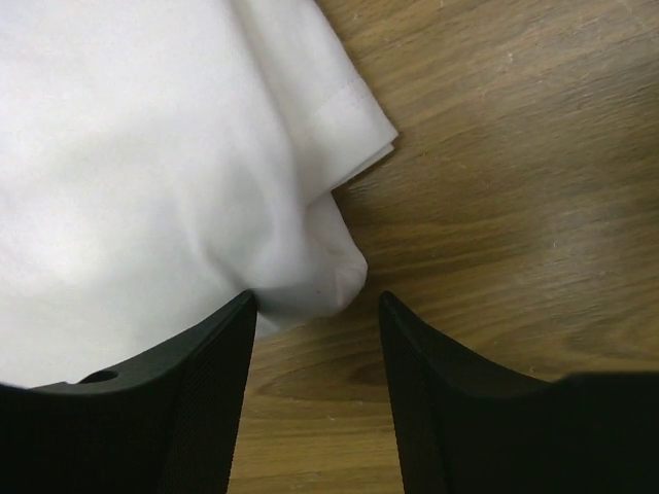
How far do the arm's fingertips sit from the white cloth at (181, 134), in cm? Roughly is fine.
7 cm.

